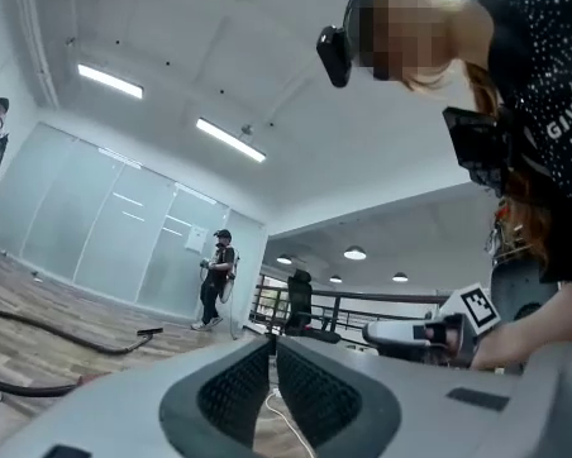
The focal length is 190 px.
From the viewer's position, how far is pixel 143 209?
3001 millimetres

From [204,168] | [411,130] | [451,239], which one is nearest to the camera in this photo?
[411,130]

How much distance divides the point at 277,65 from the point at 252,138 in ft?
5.34

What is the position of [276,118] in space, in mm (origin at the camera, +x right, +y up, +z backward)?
(-163, 2127, -3395)

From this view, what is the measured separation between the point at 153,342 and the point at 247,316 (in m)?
2.57

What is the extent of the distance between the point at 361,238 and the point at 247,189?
4128 mm

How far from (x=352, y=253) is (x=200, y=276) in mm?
3505

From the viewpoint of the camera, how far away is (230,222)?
4071mm

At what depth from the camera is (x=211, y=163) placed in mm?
3974

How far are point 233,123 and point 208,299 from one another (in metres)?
3.40

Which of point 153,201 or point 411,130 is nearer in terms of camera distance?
point 411,130

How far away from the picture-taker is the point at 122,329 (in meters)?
1.47

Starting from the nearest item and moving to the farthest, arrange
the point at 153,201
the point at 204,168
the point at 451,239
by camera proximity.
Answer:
the point at 153,201
the point at 204,168
the point at 451,239

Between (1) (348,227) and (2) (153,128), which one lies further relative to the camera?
(1) (348,227)

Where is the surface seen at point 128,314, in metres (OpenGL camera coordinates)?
(-2.277, -1.224, -2.107)

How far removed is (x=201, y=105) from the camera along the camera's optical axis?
3.19 metres

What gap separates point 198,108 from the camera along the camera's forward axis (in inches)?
127.31

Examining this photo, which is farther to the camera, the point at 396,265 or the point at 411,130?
the point at 396,265

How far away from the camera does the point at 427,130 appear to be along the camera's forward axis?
2246mm

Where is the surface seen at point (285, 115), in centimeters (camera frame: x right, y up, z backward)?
(0.6, 213.4, -332.5)

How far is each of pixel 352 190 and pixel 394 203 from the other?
793 millimetres

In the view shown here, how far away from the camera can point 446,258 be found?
18.748 ft

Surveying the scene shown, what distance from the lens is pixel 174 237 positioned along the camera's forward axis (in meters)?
3.27
